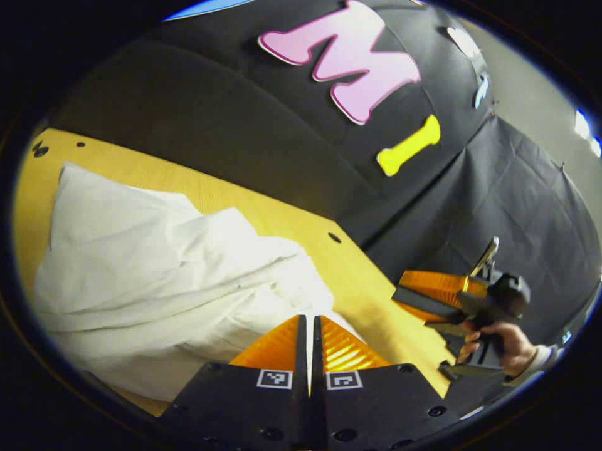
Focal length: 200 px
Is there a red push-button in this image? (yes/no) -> No
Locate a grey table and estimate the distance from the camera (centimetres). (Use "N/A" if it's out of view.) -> N/A
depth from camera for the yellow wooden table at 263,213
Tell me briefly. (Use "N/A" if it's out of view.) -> Looks like 45.3 cm.
